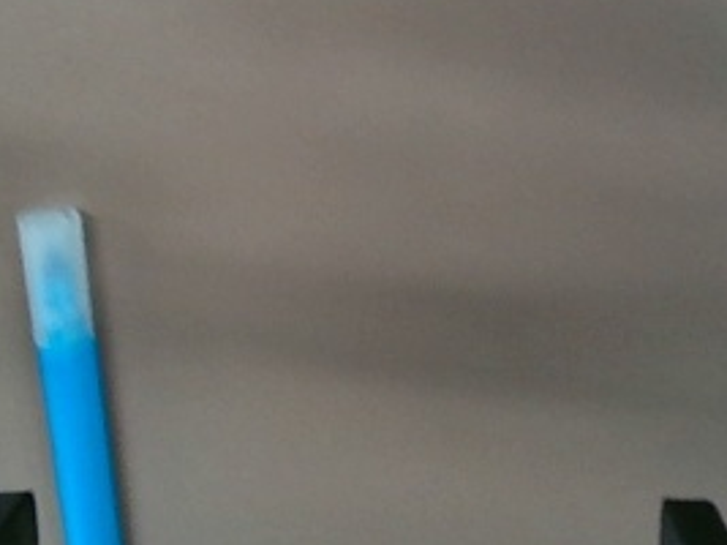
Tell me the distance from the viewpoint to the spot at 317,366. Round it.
30cm
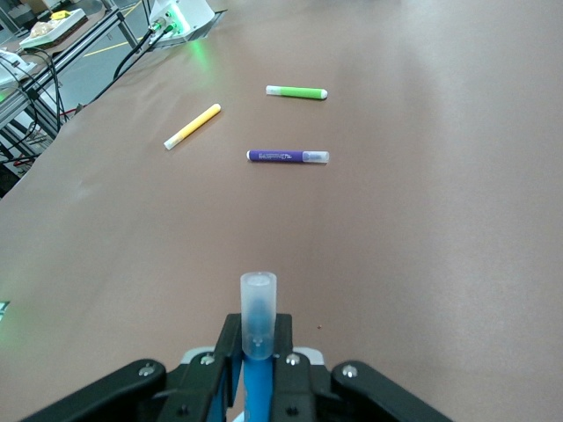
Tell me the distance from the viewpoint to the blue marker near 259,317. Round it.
14cm
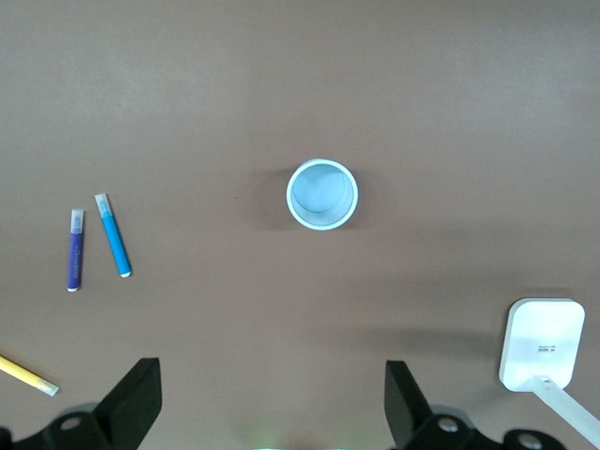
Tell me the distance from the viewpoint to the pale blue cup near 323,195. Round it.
56cm
